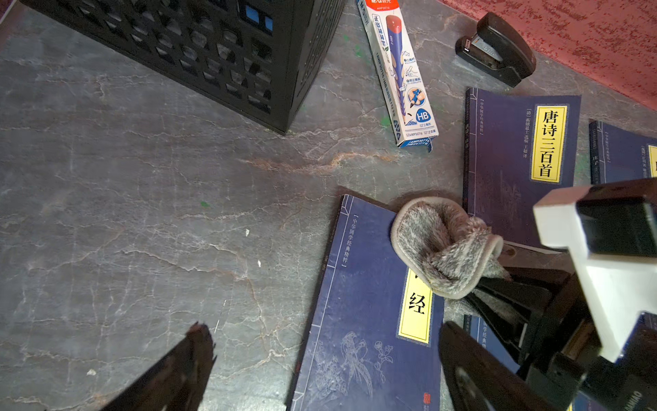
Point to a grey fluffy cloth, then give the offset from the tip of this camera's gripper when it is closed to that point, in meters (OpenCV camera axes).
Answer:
(440,246), offset (0.115, -0.011, 0.136)

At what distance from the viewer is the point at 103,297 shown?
0.18 meters

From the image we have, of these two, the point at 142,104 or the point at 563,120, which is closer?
the point at 142,104

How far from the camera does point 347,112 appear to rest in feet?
0.87

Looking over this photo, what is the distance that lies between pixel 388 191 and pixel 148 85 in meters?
0.26

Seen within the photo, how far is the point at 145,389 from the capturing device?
0.211ft

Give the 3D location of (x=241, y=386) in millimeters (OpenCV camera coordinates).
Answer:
(-71, 142, 192)

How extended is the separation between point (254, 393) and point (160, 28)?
277mm

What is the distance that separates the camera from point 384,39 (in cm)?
27.9

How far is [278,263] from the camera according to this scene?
0.713 ft

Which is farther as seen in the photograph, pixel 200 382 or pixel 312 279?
pixel 312 279

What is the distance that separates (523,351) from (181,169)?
32.4cm

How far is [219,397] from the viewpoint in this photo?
18.7 cm

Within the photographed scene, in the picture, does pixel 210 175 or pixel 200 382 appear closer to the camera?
pixel 200 382

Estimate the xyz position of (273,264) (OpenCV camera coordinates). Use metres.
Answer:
(-0.049, 0.053, 0.216)

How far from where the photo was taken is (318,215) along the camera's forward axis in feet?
0.77

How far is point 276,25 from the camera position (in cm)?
13.2

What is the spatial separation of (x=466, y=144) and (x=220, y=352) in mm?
340
